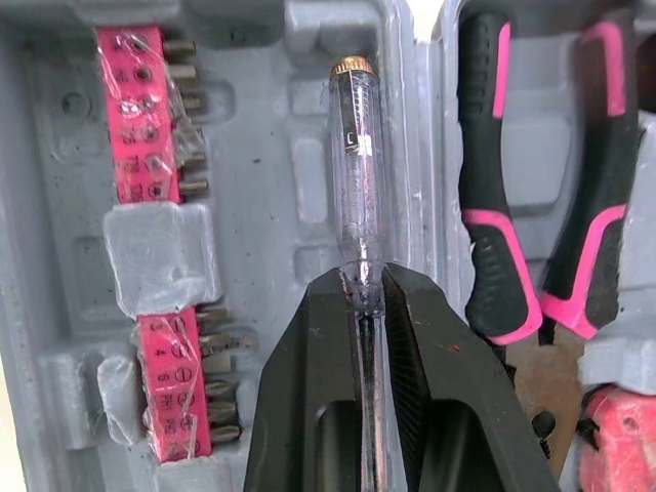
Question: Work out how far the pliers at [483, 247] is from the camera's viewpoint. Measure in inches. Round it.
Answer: Around 5 in.

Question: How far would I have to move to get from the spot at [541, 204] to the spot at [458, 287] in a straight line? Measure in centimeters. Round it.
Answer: Around 4 cm.

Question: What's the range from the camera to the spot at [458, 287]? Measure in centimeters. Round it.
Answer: Around 12 cm.

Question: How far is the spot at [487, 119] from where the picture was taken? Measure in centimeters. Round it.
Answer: Around 12 cm.

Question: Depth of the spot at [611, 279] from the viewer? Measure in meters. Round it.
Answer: Around 0.13 m.

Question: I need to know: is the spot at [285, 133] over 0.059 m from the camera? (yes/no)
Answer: Yes.

